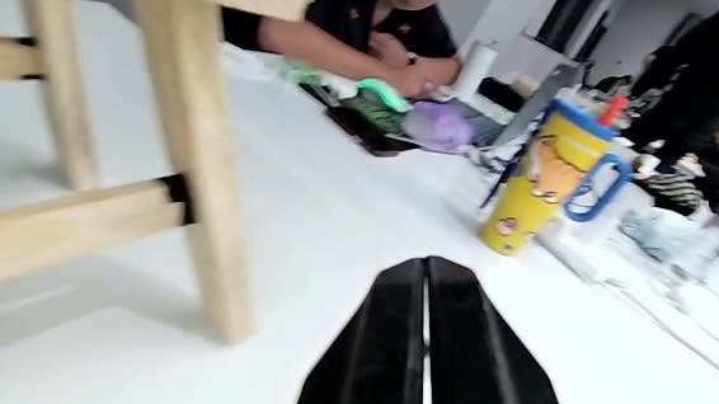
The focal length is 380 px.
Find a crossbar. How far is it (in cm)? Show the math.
Pixel: (75, 226)
Endpoints: (77, 194), (94, 253)
Span in pixels = √((94 - 77)² + (253 - 194)²) = 61 px
Actual span ≈ 2.4 cm
Depth = focal length × actual span / span in pixels = 380 × 2.4 / 61 = 15.0 cm
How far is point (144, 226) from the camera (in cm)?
17.1
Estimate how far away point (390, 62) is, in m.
1.080
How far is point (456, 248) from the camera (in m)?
0.510
